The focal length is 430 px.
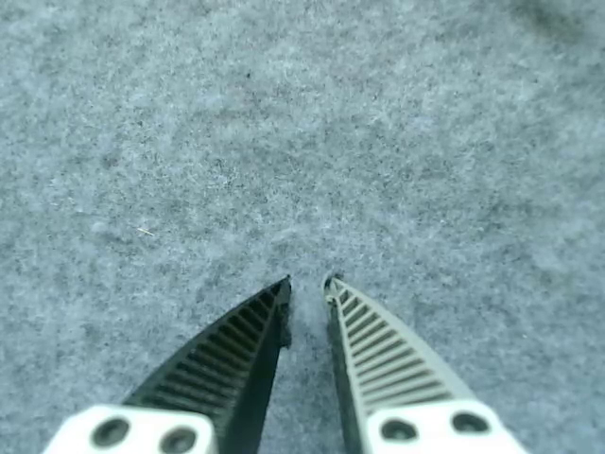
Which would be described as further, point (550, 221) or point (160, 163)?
point (160, 163)

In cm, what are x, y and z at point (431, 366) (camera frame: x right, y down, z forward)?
(2.7, 2.9, 8.9)

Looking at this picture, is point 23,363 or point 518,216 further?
point 23,363

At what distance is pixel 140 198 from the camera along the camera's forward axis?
0.151 m

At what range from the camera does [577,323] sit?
122mm

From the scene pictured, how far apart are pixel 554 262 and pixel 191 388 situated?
0.345 feet

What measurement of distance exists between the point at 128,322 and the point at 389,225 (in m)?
0.095

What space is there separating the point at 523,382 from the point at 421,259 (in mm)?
45

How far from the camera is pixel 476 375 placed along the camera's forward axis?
126mm

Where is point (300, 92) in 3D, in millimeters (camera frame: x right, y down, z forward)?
(-1, -44, 142)

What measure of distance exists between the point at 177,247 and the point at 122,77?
66 millimetres

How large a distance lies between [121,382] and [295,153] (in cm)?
9.8

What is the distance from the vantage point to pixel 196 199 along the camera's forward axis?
147 millimetres

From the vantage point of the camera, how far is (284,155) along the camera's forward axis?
0.466ft

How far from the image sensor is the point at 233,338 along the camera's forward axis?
0.104 meters

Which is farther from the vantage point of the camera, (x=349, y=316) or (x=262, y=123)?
(x=262, y=123)

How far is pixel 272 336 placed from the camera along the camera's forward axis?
11.3 centimetres

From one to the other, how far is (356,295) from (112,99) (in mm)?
113

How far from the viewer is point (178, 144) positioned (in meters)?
0.149

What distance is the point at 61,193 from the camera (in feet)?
0.514

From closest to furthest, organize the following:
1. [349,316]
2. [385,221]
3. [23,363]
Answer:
[349,316]
[385,221]
[23,363]

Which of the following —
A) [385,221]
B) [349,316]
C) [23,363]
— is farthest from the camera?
[23,363]

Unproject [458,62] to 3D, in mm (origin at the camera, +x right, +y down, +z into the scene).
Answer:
(49, -51, 134)
